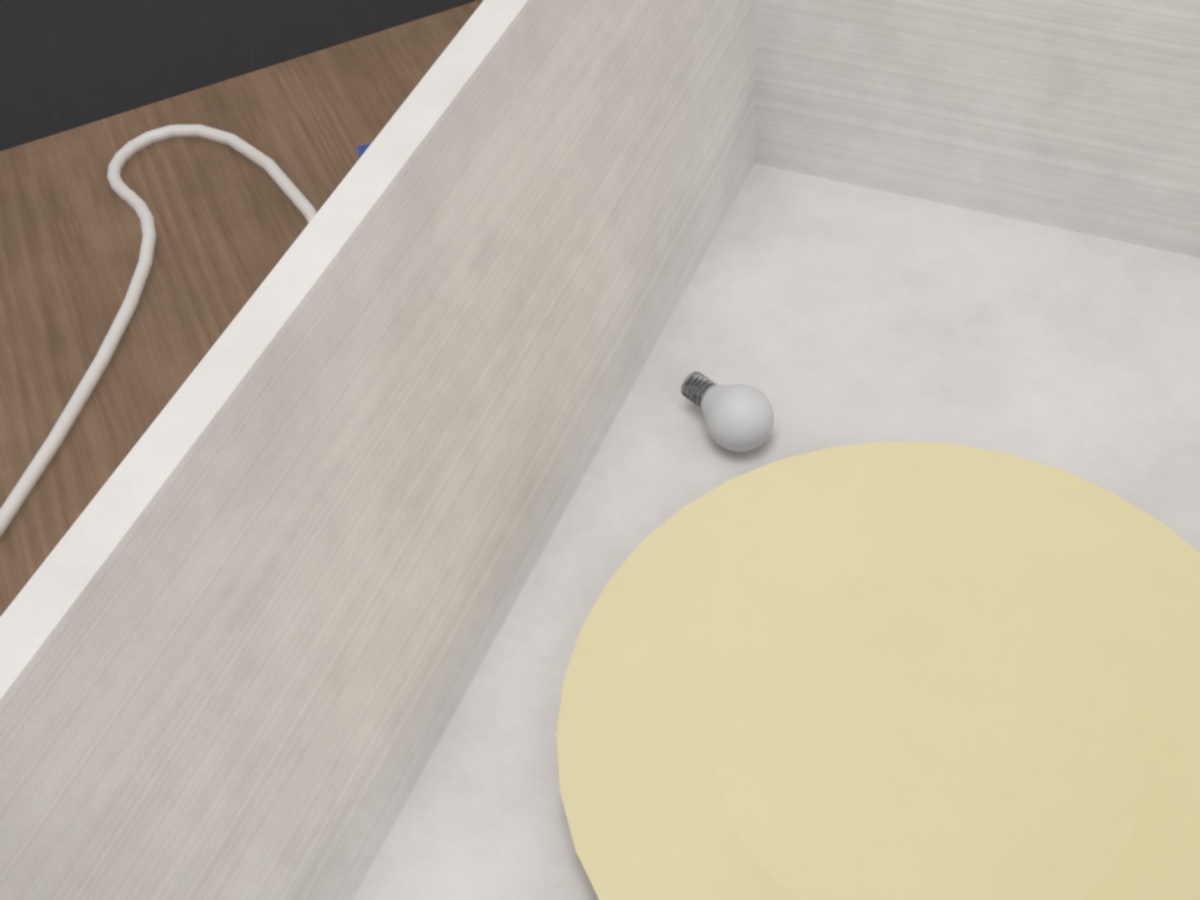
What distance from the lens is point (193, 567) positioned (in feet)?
1.195

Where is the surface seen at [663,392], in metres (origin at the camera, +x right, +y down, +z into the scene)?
(0.026, -0.024, 0.642)

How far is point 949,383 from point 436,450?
0.822 ft

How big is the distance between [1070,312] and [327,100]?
0.384 m

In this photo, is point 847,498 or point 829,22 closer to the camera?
point 847,498

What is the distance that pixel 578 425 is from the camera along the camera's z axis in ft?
1.950

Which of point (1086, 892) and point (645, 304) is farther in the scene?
point (645, 304)

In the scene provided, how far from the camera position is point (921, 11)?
25.00 inches

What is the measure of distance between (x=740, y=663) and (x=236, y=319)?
24.8 centimetres

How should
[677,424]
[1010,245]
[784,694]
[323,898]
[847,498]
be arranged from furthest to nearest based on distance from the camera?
1. [1010,245]
2. [677,424]
3. [847,498]
4. [784,694]
5. [323,898]

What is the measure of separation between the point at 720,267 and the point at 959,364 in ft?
0.379

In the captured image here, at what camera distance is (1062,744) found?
521 mm

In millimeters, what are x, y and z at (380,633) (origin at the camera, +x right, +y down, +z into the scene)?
(-67, 56, 473)

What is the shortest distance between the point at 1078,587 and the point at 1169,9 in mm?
225

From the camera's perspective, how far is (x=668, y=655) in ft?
1.797

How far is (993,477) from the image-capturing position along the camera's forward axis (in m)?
0.583

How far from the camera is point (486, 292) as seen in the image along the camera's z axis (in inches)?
18.92

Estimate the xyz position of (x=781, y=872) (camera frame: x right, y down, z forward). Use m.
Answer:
(0.058, 0.136, 0.499)

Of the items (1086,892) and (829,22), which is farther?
(829,22)

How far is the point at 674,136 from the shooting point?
0.611 meters

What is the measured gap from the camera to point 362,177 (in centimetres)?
40.7

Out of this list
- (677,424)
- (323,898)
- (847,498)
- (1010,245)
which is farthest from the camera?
(1010,245)

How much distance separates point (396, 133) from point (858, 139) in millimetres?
332
